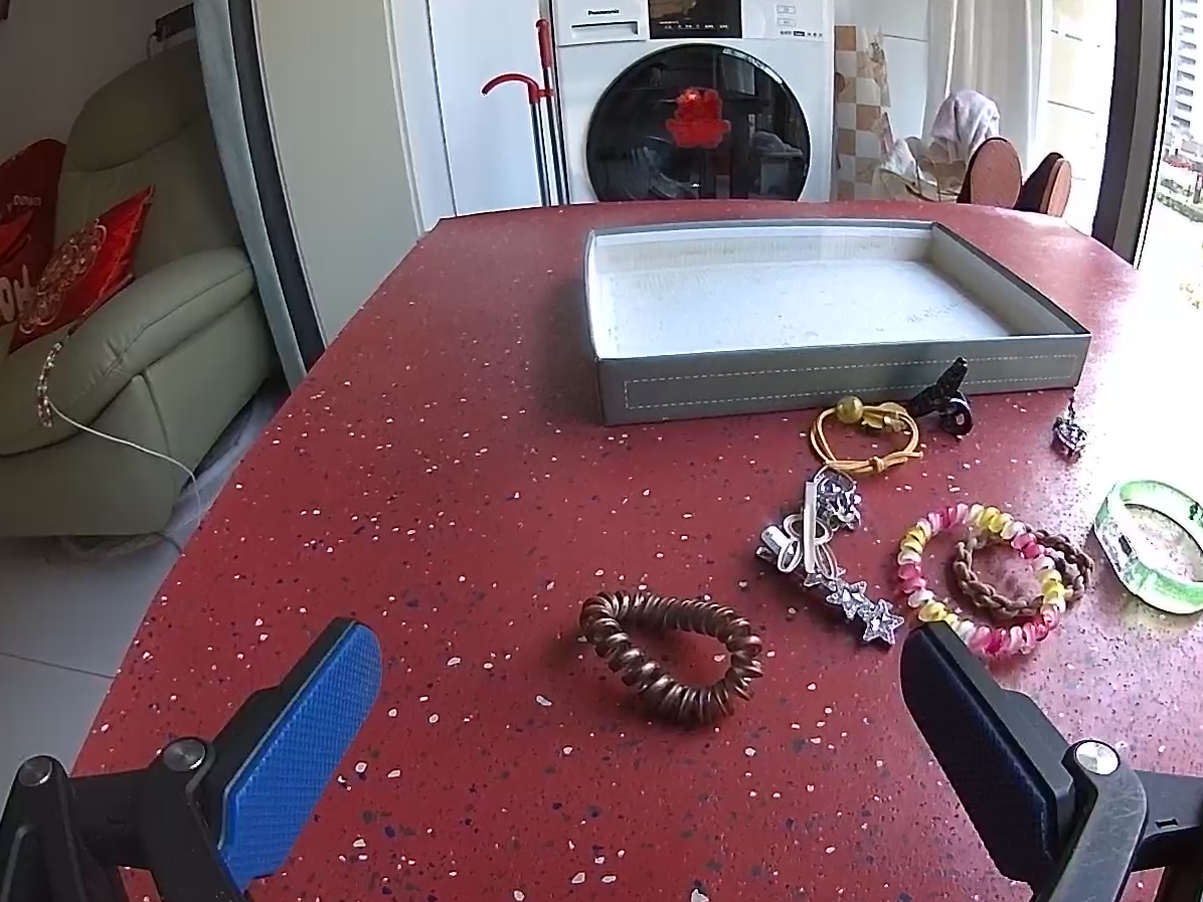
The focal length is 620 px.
<question>If one arm comes in from the left edge of the photo and another from the right, which arm is nearer to the green armchair located at (158, 371), left or right?</question>
<answer>left</answer>
<question>With x increasing rightward, is the step dx from the green armchair located at (158, 371) to the image centre positive?</question>
<answer>yes</answer>
<question>Would a line sliding down from the top of the photo reach the washer located at (694, 89) before the copper coil located at (611, 616)?</question>
<answer>yes</answer>
